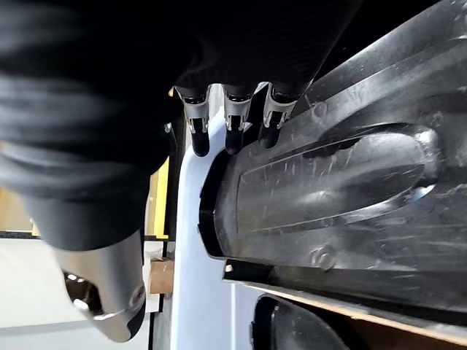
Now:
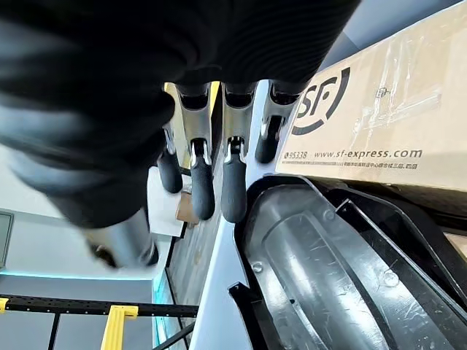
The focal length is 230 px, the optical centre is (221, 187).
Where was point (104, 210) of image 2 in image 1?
on the gripper
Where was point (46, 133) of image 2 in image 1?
on the gripper
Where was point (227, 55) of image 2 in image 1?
on the gripper
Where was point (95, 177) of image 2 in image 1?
on the gripper
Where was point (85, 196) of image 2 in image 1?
on the gripper
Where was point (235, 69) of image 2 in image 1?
on the gripper
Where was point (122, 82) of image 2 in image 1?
on the gripper
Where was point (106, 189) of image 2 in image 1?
on the gripper
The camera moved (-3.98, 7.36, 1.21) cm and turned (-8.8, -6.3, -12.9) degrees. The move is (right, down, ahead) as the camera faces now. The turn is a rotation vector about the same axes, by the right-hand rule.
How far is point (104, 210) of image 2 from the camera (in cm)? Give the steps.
Match in image 1: it moves with the camera, so can't triangulate
Depth: about 7.6 cm
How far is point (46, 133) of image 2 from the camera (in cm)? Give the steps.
Match in image 1: it moves with the camera, so can't triangulate
Depth: about 5.3 cm
